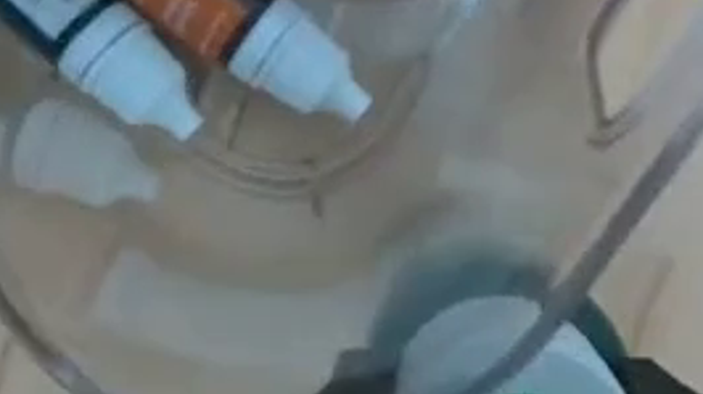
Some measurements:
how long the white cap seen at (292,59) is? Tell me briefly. Looks like 2.4 cm.
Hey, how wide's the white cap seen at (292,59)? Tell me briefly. Probably around 1.5 cm.
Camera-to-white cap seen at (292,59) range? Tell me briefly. About 15.6 cm from the camera.
